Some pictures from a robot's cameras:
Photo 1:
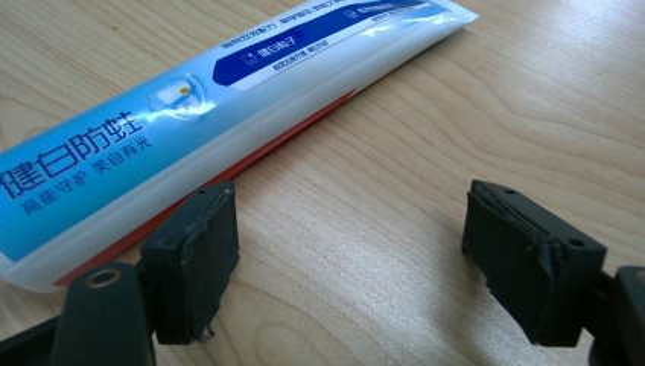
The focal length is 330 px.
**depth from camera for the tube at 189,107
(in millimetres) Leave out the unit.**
94

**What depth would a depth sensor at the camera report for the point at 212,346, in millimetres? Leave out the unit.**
92

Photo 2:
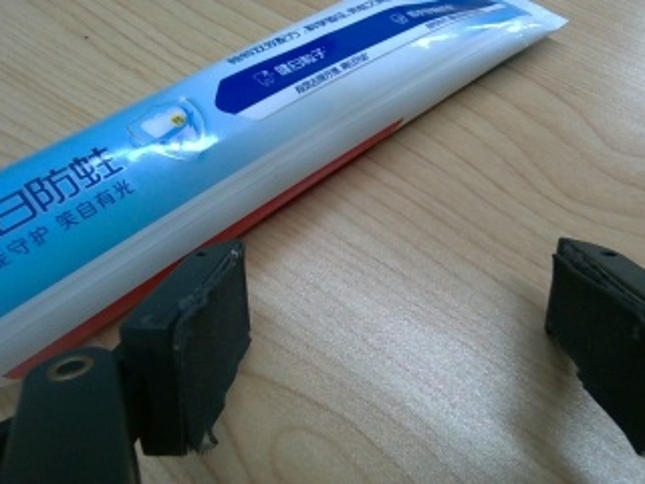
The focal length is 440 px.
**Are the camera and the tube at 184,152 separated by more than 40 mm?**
yes

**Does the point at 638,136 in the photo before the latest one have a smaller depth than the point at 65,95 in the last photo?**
yes

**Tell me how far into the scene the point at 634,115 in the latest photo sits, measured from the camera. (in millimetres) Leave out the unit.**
131

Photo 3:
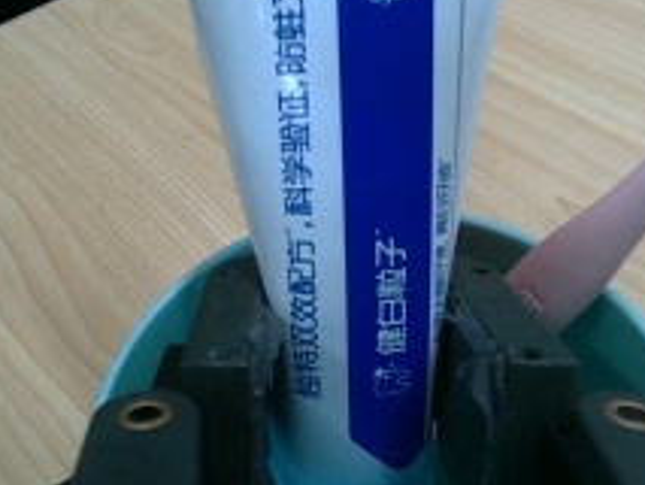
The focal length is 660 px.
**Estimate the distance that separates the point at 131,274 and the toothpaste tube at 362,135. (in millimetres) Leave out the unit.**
195

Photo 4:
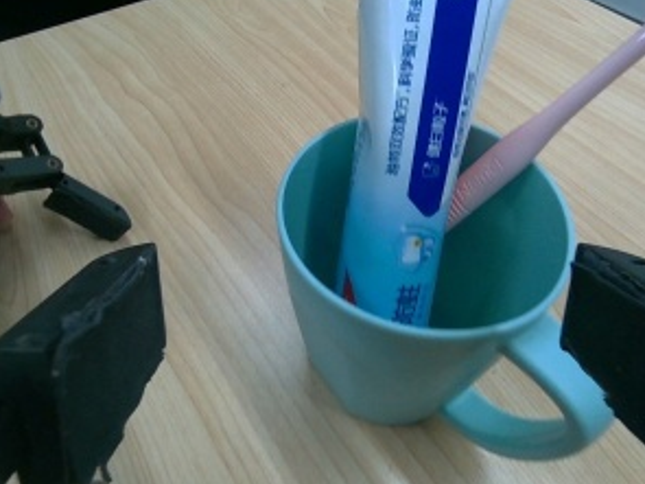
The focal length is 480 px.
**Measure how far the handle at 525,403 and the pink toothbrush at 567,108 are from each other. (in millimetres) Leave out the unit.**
129

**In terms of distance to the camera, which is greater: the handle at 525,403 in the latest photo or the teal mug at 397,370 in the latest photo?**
handle

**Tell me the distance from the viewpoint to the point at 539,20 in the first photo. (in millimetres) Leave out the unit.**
161

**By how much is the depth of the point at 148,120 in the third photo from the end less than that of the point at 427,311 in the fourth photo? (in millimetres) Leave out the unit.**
62

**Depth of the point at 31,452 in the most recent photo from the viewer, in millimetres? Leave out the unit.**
60

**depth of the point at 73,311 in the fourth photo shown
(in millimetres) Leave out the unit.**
65

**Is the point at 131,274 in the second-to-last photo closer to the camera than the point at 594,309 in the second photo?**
no

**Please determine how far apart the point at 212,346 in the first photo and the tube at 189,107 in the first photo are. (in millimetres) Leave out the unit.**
68

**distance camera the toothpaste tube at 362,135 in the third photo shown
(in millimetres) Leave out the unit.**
72

